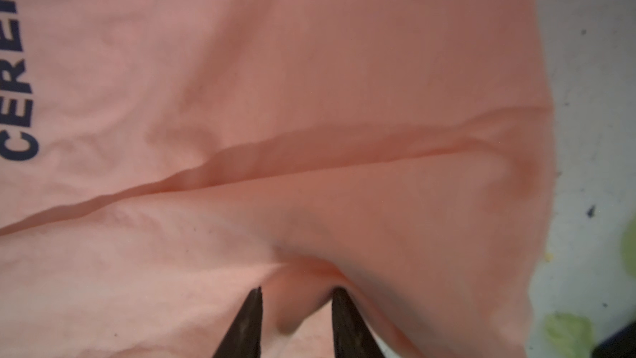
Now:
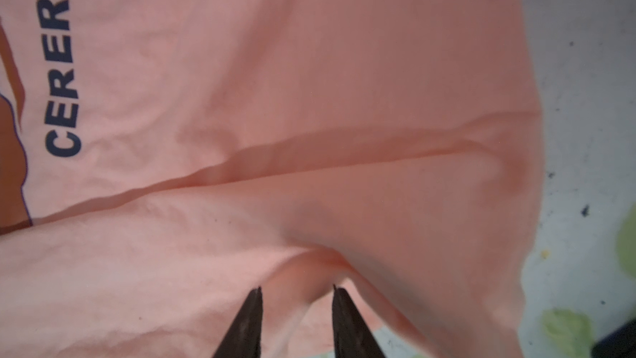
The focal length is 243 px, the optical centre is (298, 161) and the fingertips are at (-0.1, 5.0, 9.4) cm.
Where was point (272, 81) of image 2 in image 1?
[254, 72]
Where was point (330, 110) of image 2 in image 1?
[321, 106]
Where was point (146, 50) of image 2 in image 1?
[110, 37]
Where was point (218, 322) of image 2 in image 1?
[201, 338]
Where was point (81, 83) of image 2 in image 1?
[34, 76]
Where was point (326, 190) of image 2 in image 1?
[317, 195]
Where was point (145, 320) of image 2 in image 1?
[121, 337]
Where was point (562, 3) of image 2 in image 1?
out of view
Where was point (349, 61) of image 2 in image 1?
[342, 50]
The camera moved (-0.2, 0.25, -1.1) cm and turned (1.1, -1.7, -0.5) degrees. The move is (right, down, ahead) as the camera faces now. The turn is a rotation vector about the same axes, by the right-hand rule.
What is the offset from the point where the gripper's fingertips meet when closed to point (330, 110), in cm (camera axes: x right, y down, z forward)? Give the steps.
In image 1: (321, 106)
Lens distortion: small
Without the rotation = (321, 106) rotated by (-1.1, 1.7, 0.5) degrees = (329, 111)
Disparity in x = 329 - 330 = -1 px, too small to triangulate
Estimated depth ~ 11.0 cm
Right of the camera = (x - centre x) * depth / focal length = (330 - 298) * 11.0 / 243 = 1.4 cm
Down from the camera = (y - centre y) * depth / focal length = (110 - 161) * 11.0 / 243 = -2.3 cm
Offset = (right, down, depth) - fingertips = (1.4, -2.3, 11.0) - (-0.1, 5.0, 9.4) = (1.5, -7.3, 1.6) cm
If I closed now, would that point be between the fingertips? no
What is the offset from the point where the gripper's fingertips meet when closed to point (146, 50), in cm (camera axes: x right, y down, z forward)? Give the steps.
In image 1: (110, 37)
Lens distortion: small
Without the rotation = (110, 37) rotated by (-1.1, 1.7, 0.5) degrees = (124, 44)
Disparity in x = 124 - 146 = -22 px
Pixels from centre = 124 - 298 = -174 px
Depth = (focal length * move right - pixels from centre * move ahead) / disparity = (243 * (-0.2) - (-174) * (-1.1)) / (-22) = (-48.6 - 191.4) / (-22) = -240 / (-22) = 10.9 cm
Right of the camera ~ -6.8 cm
Down from the camera ~ -4.7 cm
Offset = (right, down, depth) - fingertips = (-6.8, -4.7, 10.9) - (-0.1, 5.0, 9.4) = (-6.7, -9.7, 1.5) cm
If I closed now, would that point be between the fingertips? no
